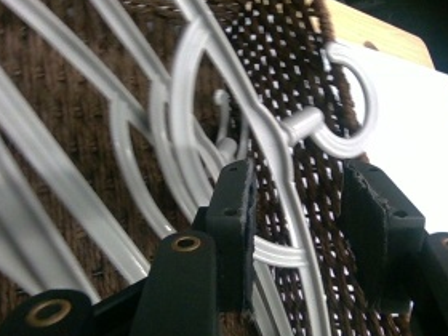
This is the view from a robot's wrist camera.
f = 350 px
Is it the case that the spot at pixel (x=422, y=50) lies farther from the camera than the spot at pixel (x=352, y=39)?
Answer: yes
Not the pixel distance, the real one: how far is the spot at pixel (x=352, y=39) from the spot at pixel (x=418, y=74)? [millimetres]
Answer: 153 mm
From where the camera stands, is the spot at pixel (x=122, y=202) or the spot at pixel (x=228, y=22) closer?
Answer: the spot at pixel (x=122, y=202)
